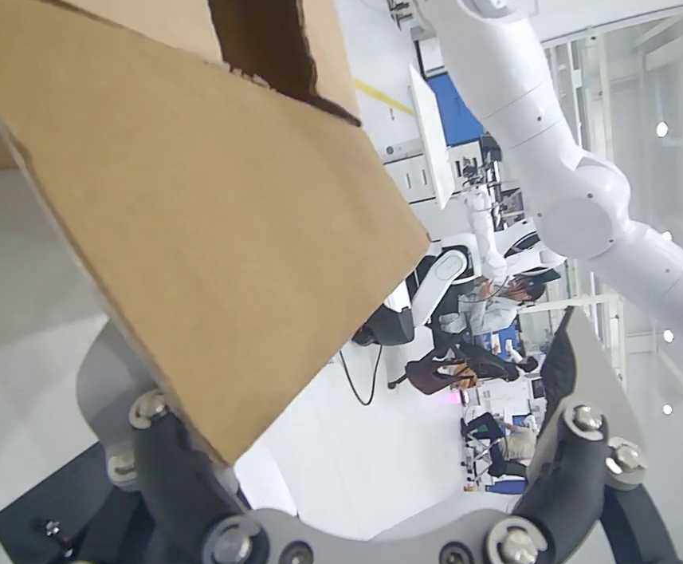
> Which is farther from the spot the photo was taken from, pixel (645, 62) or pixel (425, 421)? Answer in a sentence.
Of pixel (645, 62) and pixel (425, 421), the one farther from the camera is pixel (645, 62).
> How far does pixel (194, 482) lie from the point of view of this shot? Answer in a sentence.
Pixel (194, 482) sits 0.2 ft from the camera.
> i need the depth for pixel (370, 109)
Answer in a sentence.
The distance from the camera to pixel (370, 109) is 11.0 ft.
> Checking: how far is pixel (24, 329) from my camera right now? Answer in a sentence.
Looking through the camera, pixel (24, 329) is about 0.7 ft away.
